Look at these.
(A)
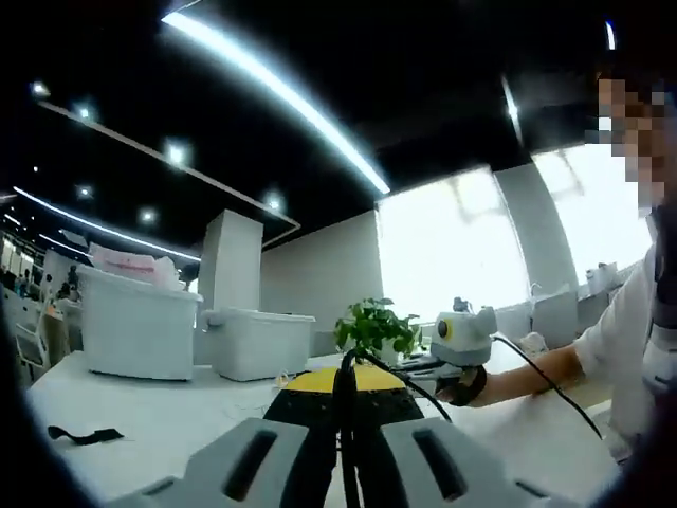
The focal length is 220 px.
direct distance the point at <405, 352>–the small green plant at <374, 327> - 216 mm
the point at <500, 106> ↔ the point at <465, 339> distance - 2773 mm
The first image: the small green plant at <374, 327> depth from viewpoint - 944 mm
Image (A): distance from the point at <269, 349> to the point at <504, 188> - 2865 mm
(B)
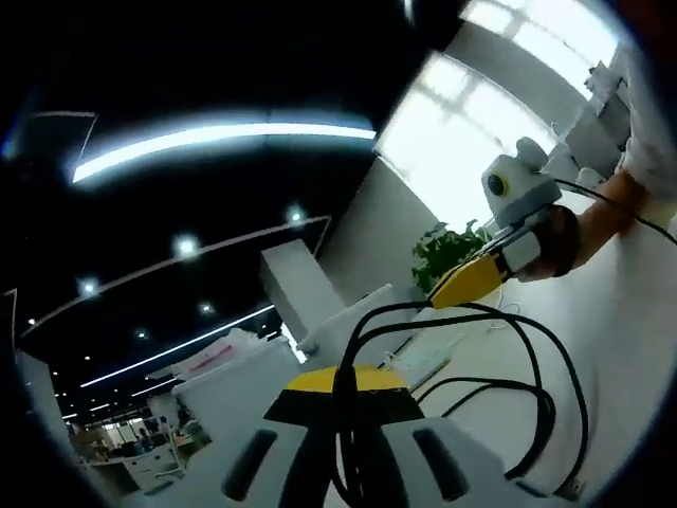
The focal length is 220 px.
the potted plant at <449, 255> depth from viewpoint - 879 mm
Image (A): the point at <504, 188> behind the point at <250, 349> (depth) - 1501 mm
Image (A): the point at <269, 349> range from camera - 695 mm
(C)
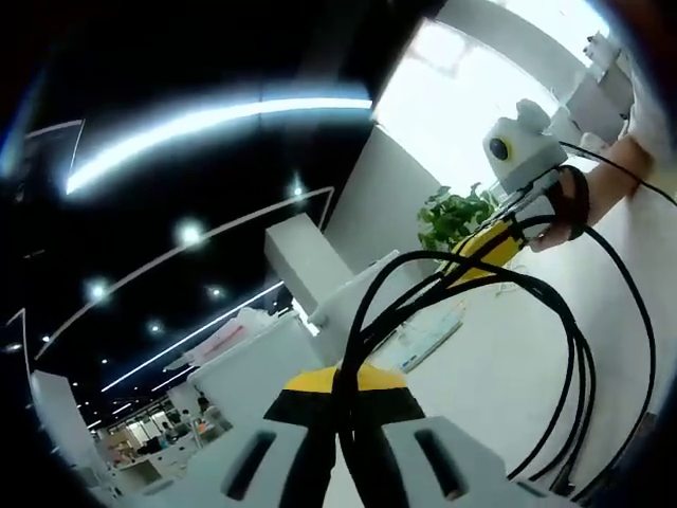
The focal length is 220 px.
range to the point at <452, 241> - 956 mm
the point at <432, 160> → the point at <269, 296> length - 4617 mm
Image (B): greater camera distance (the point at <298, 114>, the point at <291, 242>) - the point at <291, 242>
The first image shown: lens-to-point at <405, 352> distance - 970 mm
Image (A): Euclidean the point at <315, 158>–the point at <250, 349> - 2396 mm
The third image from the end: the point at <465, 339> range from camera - 227 mm
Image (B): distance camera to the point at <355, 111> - 2324 mm
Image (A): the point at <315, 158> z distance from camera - 2499 mm
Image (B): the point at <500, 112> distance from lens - 1525 mm
